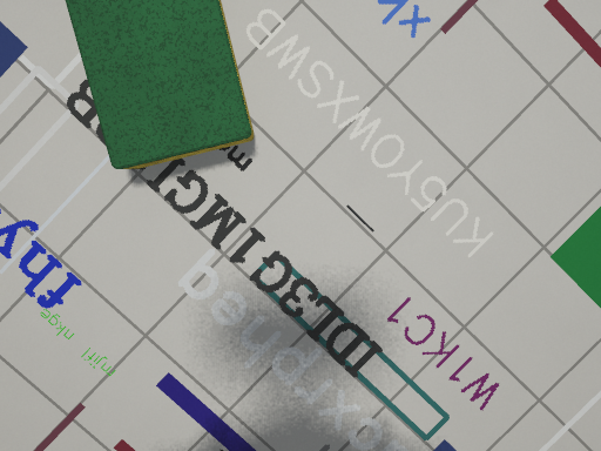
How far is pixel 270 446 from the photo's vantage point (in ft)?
0.953

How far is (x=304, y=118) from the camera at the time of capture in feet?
0.898

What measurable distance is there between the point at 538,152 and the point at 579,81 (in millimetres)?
39

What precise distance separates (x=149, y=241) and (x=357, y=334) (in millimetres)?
112

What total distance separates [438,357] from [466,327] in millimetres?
21

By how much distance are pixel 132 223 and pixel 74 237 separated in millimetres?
28

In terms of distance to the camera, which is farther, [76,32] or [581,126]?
[581,126]

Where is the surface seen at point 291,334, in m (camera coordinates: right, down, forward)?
(-0.004, 0.054, 0.285)

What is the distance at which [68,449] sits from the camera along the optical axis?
286mm

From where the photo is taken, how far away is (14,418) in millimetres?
283

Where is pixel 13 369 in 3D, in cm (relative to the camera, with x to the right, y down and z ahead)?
(-14.1, 7.0, 28.1)

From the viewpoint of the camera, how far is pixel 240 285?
28.1 cm

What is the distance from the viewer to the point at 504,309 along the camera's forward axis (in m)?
0.288

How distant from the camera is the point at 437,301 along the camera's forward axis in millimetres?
286

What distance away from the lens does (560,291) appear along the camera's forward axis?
0.288 metres

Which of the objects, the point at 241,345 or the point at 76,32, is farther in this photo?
the point at 241,345

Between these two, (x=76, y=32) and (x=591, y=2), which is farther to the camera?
(x=591, y=2)
